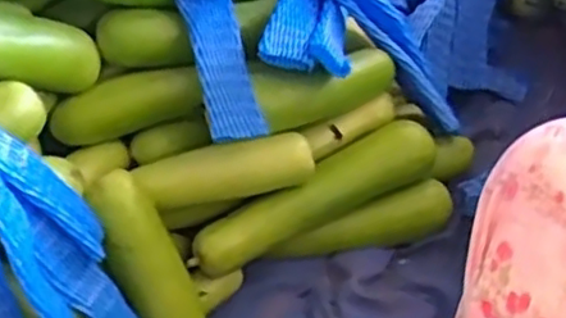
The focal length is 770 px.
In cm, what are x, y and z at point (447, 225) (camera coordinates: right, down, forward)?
(18.1, 7.3, 85.2)

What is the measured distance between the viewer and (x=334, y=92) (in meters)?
0.798

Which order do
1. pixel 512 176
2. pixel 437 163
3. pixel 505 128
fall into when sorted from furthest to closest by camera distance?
pixel 505 128, pixel 437 163, pixel 512 176

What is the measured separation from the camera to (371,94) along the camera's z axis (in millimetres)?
830

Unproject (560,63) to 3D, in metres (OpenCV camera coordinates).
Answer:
(0.348, -0.119, 0.982)

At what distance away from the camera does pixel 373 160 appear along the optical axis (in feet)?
2.636

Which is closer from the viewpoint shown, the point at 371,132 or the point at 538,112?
the point at 371,132

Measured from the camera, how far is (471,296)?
18.16 inches

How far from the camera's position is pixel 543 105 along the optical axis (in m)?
0.989

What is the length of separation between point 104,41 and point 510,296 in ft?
1.593

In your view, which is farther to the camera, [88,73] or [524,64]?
[524,64]

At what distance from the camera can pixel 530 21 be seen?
1.052 meters

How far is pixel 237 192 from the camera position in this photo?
30.49 inches

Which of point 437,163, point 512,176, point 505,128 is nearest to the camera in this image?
point 512,176

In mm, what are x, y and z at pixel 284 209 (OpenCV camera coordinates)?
(2, 52, 787)

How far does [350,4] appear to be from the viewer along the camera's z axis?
81.9 centimetres

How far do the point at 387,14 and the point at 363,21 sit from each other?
26 mm

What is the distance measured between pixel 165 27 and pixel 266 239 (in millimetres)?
232

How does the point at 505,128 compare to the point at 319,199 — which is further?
the point at 505,128

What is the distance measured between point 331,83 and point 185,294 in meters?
0.255

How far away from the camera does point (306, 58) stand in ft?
2.370

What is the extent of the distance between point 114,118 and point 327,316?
0.297 meters

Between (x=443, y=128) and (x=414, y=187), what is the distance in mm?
86
